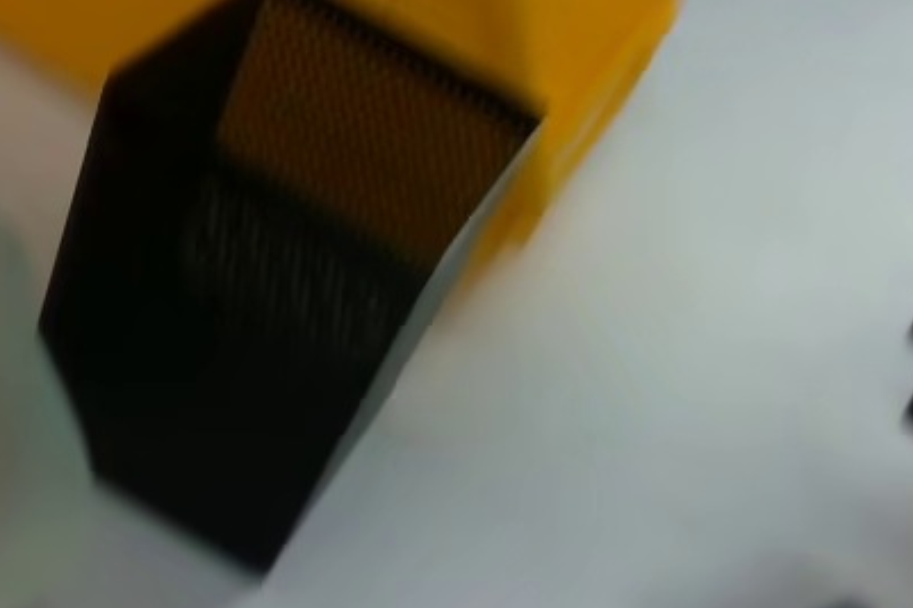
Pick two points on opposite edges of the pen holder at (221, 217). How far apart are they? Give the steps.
Physical span ≈ 12.1 cm
Opposite edges: (105, 476), (375, 23)
Span in pixels = √((375 - 105)² + (476 - 23)²) = 527 px
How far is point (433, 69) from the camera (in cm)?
30.8
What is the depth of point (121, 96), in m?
0.257
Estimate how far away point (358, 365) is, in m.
0.270
